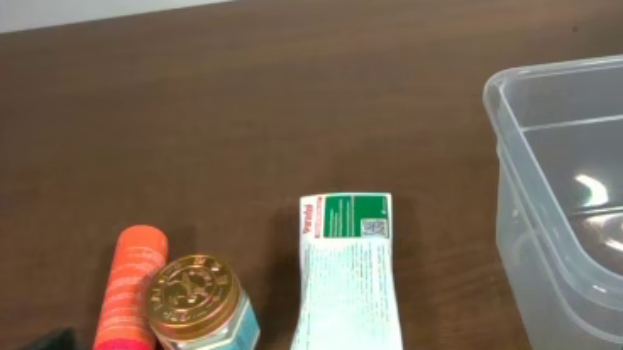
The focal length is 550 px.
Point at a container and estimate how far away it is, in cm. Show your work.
Pixel: (203, 320)
Edge pixels: (160, 340), (246, 297)
Span in the image = √((246 - 160)² + (340 - 297)²) = 96 px
True span ≈ 4.0 cm
Distance = focal length × true span / span in the image = 550 × 4.0 / 96 = 22.9 cm
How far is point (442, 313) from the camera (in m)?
0.27
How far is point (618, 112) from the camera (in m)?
0.29
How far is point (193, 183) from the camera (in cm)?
36.8
